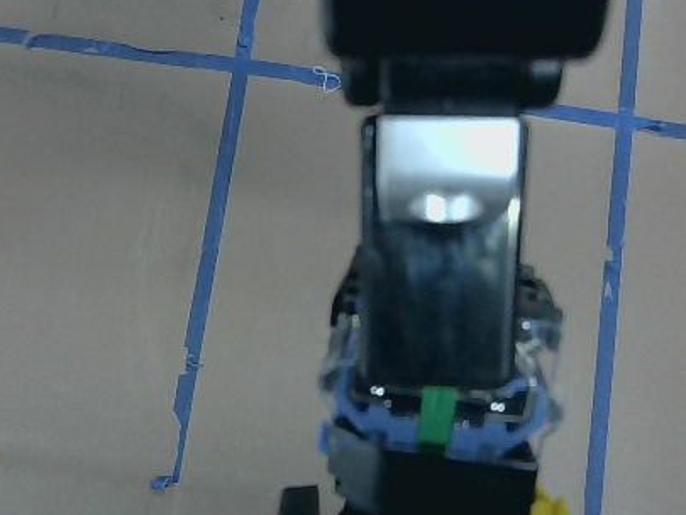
- Where along the depth axis is point (x=222, y=326), counting from the camera?
(A) 217 mm (B) 2059 mm (C) 972 mm (D) 459 mm
- D
- Say how far point (x=227, y=497) is from point (x=222, y=326).
(A) 22 mm (B) 201 mm (C) 46 mm (D) 96 mm
- D
- Could you work out the distance between point (x=153, y=307) and point (x=525, y=78)?
(A) 381 mm (B) 726 mm
- A
- Camera distance of point (x=630, y=481)?
(A) 122 mm (B) 234 mm (C) 856 mm (D) 447 mm
- D
- From where this photo was taken, how far away is point (x=190, y=180)?
(A) 272 mm (B) 473 mm
- B
- i need the depth for point (x=227, y=497)
(A) 223 mm (B) 443 mm
- B
- Please identify which of point (x=153, y=307) and point (x=525, y=78) is nearest the camera.
(A) point (x=525, y=78) (B) point (x=153, y=307)
- A
